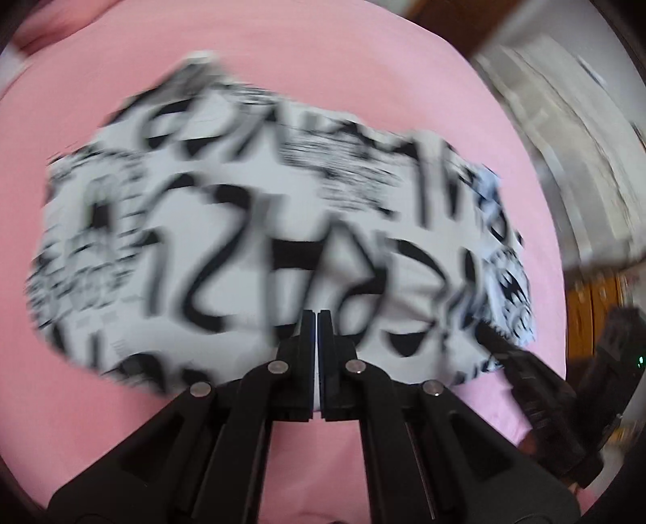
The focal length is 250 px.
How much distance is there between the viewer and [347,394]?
7.0cm

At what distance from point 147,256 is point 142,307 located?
0.048 m

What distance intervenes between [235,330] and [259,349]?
27 mm

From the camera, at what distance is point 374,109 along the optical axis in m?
0.370

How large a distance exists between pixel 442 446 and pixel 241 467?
4.8cm

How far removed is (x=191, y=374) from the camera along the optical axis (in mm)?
182

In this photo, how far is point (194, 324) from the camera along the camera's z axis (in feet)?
0.643

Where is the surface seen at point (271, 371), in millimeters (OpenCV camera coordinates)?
(-16, 36, 74)

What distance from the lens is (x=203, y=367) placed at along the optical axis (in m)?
0.188

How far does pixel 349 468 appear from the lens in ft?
0.662

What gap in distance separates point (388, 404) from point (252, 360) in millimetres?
172

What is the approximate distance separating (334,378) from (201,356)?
0.544ft

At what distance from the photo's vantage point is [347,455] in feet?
0.679

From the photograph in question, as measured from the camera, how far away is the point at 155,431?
43mm

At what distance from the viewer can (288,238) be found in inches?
9.68

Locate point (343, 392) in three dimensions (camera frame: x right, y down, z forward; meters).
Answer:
(0.007, 0.042, 0.070)

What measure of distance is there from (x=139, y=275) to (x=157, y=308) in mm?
37

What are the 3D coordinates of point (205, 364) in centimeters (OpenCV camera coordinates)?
(-10.2, 9.3, 18.9)
